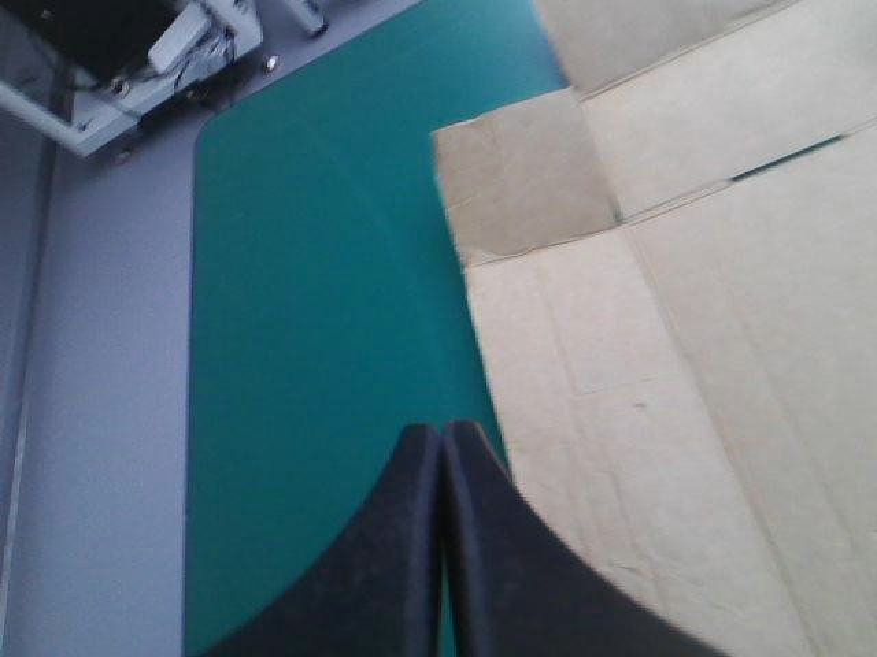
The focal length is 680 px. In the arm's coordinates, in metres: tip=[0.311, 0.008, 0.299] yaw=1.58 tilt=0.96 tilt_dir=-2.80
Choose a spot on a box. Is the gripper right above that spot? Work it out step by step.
Box: at (685, 344)
Going straight down, the gripper lands at: (664, 594)
Gap right in the image ≈ 0.033 m
Gap up in the image ≈ 0.113 m
Image right, in the arm's axes = (cos(yaw), sin(yaw)) = (cos(1.58), sin(1.58)) = (-0.009, 1.000)
Image up, in the arm's axes = (-sin(yaw), cos(yaw)) = (-1.000, -0.009)
Move = gap right * image right + gap up * image up = 0.033 * (-0.009, 1.000) + 0.113 * (-1.000, -0.009) = (-0.113, 0.032) m
New position = tip + move = (0.311, 0.008) + (-0.113, 0.032) = (0.198, 0.040) m
Distance to move = sqrt((-0.113)^2 + 0.032^2) = 0.117 m
Lined up (within 0.02 m)? 0.117 >= 0.02, so no
